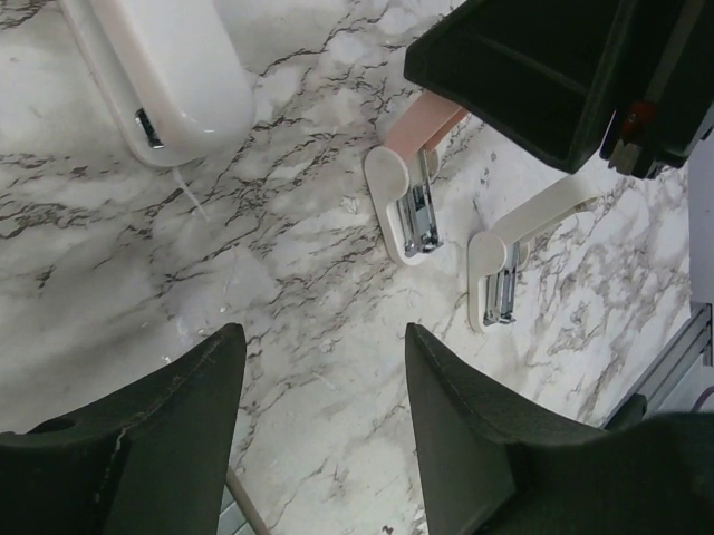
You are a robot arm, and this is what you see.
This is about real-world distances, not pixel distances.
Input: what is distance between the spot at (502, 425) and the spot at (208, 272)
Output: About 14.3 centimeters
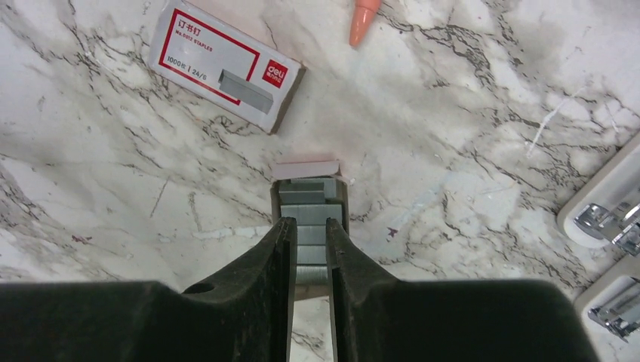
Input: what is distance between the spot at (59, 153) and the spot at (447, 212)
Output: About 23.1 centimeters
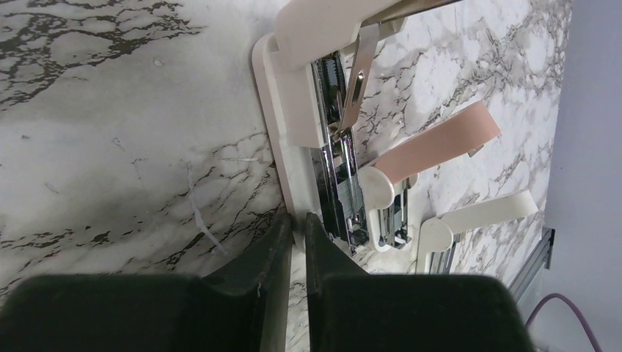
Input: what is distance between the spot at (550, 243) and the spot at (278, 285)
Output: About 70.3 centimeters
